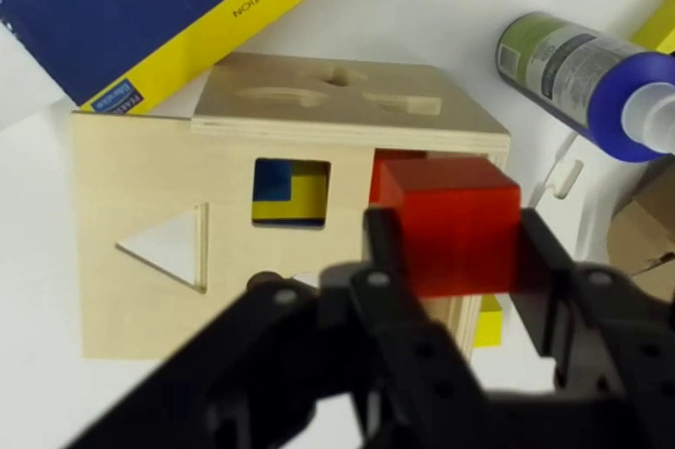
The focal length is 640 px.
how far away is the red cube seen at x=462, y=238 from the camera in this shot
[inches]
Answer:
Roughly 6.2 in
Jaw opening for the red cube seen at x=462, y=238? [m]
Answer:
Roughly 0.030 m
